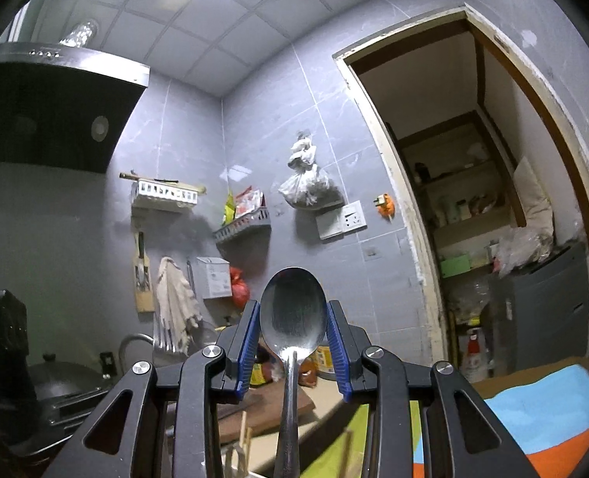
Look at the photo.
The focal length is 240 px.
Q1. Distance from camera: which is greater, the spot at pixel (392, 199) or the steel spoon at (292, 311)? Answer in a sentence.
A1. The spot at pixel (392, 199) is the more distant one.

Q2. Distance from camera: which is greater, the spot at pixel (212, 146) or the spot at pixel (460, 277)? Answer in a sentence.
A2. The spot at pixel (460, 277) is the more distant one.

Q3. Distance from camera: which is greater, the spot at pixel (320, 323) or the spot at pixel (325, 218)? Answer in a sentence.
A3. The spot at pixel (325, 218) is the more distant one.

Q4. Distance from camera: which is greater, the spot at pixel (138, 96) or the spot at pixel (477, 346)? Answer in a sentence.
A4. The spot at pixel (477, 346) is the more distant one.

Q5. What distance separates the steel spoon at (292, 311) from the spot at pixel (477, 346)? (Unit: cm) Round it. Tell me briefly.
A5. About 170 centimetres.

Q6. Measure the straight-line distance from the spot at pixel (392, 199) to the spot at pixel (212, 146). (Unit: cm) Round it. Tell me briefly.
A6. Roughly 96 centimetres.

